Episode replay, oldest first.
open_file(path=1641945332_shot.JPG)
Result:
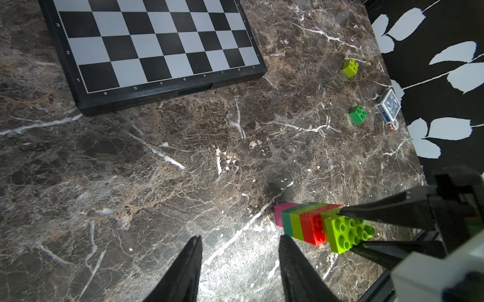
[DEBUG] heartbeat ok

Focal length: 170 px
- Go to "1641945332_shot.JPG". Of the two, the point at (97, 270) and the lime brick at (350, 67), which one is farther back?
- The lime brick at (350, 67).
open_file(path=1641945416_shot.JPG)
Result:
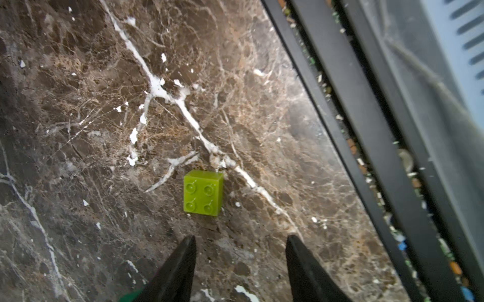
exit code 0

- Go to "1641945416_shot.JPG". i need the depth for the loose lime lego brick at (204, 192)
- 144 millimetres.
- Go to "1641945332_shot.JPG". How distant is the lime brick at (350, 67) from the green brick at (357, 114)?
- 126 millimetres.
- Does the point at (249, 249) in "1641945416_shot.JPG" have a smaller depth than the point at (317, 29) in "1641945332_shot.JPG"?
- Yes.
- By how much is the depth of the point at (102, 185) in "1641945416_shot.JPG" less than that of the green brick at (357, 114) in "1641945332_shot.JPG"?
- 245 millimetres.
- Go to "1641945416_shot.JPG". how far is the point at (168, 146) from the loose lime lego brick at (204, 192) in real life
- 58 millimetres.
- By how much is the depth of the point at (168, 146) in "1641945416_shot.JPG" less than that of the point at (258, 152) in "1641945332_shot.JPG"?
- 136 millimetres.
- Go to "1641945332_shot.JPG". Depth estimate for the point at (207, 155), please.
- 263 millimetres.
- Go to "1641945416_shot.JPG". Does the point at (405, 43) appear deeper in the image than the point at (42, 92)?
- No.
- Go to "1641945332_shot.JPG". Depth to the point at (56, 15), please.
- 189 millimetres.
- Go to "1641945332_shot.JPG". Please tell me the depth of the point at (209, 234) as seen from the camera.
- 242 millimetres.
